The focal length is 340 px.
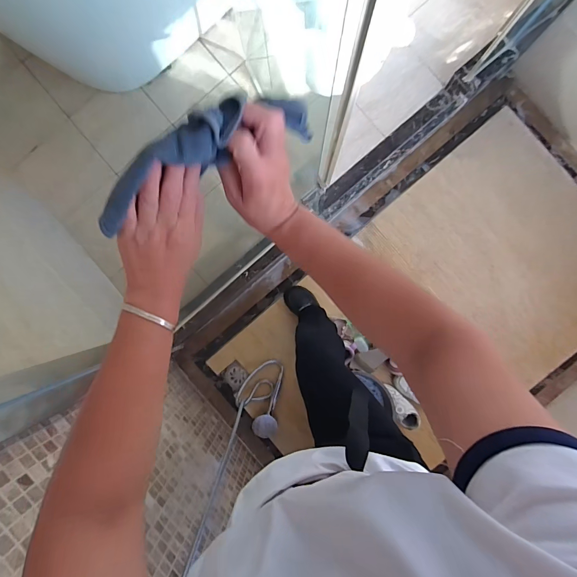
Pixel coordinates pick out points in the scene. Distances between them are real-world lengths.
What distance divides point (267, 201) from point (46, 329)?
879mm

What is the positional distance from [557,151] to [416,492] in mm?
1647

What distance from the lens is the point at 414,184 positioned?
132.2cm

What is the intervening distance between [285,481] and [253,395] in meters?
0.897

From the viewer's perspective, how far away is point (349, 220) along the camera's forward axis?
1.331 metres

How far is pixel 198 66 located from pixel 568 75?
1.312 m

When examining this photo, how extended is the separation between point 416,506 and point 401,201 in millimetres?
1256

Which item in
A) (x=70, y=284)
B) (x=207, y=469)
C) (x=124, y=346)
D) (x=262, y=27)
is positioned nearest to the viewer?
(x=124, y=346)

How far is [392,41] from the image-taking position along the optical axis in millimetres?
784

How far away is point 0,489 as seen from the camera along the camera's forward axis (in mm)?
549

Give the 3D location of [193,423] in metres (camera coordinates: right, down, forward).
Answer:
(-0.325, 0.462, 1.167)

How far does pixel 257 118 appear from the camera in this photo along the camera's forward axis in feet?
1.019

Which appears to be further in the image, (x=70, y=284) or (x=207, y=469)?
(x=70, y=284)

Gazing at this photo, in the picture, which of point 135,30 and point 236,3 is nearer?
point 135,30

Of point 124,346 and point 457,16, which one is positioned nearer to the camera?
point 124,346

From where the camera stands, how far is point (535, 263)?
1264 mm

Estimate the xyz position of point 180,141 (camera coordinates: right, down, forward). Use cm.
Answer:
(-9.1, -12.4, 28.6)

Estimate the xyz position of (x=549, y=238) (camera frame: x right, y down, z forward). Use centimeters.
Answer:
(95.4, -18.2, 124.3)

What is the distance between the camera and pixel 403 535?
20.6 centimetres

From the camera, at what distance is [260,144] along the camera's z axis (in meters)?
0.327

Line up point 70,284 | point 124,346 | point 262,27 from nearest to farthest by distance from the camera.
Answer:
point 124,346, point 70,284, point 262,27

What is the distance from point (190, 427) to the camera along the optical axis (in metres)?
1.136

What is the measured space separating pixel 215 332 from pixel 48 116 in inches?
43.47
